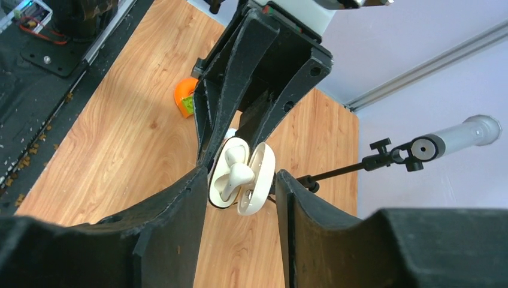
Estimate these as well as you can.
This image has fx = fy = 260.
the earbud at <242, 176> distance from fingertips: 21 millimeters
